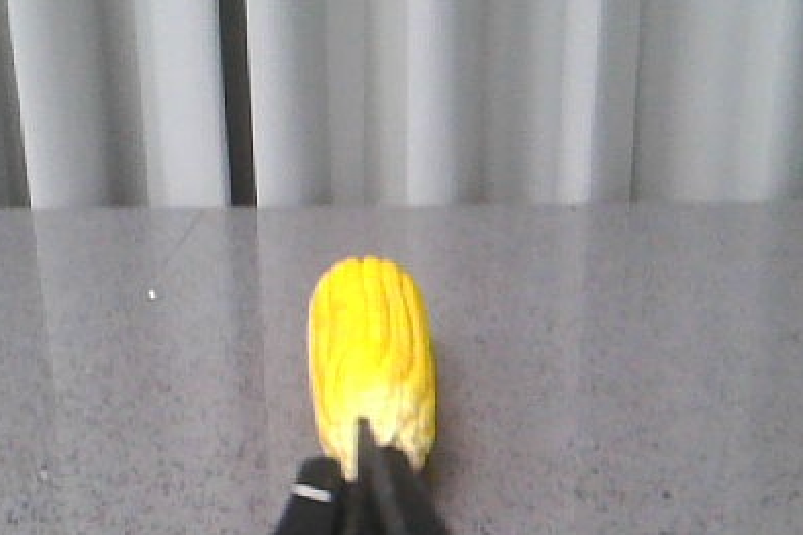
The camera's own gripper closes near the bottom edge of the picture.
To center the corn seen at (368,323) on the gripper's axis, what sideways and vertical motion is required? 0.006 m to the right / 0.089 m down.
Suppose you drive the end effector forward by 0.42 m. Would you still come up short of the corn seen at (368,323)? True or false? False.
